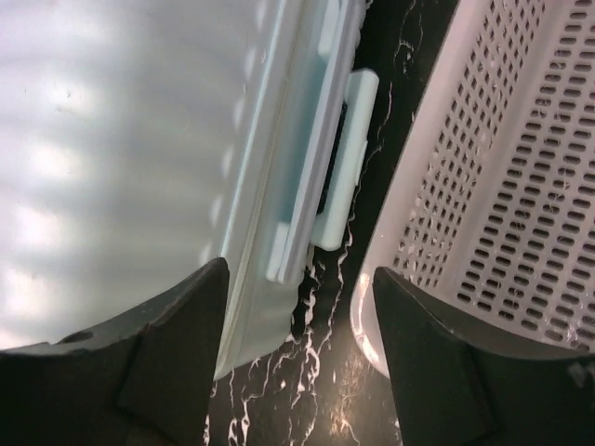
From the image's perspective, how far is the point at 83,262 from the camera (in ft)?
0.559

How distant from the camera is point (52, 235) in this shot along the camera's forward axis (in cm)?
16.3

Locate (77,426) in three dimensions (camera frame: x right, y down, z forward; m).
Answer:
(-0.036, 0.032, 0.058)

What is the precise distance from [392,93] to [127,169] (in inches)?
10.13

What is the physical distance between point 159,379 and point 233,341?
0.196 metres

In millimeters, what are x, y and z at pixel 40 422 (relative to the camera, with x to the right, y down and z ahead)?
(-37, 27, 51)

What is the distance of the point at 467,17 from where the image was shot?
20.8cm

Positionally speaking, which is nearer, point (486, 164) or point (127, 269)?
point (127, 269)

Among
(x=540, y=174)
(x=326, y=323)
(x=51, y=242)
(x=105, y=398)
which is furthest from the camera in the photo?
(x=326, y=323)

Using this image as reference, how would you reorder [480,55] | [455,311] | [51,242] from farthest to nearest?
[480,55]
[51,242]
[455,311]

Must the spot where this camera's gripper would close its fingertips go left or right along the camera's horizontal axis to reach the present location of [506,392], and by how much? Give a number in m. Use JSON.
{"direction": "right", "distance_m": 0.032}

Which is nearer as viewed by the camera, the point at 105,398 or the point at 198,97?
the point at 105,398

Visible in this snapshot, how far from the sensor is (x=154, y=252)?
197mm

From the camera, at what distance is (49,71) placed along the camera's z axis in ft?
0.528

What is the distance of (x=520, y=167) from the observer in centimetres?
27.7

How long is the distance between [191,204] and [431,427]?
16.6 centimetres

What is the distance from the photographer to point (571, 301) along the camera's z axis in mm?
255

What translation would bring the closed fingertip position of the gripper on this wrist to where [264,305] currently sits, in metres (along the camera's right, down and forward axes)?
(-0.028, 0.044, 0.144)

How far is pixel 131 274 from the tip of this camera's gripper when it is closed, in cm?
9.6

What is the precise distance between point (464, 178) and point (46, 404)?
27.3 cm

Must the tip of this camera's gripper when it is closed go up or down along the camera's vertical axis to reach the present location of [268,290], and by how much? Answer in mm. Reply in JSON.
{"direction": "down", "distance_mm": 31}

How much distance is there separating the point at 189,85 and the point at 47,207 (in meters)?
0.088

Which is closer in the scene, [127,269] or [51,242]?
[51,242]

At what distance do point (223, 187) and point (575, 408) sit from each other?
201 millimetres

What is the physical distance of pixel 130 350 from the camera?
6.9cm

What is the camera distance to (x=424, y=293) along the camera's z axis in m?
0.110

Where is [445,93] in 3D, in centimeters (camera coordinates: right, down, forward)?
(8.5, -7.9, 21.4)
